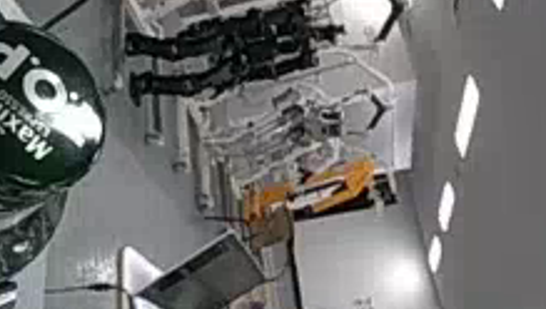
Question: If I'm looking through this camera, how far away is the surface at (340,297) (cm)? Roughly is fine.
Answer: 774 centimeters

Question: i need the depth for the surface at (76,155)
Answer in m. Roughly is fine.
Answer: 0.12 meters

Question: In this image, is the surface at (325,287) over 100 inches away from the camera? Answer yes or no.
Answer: Yes

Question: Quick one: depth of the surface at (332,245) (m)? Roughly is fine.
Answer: 8.11 meters

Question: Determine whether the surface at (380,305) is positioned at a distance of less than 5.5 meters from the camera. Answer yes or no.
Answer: No

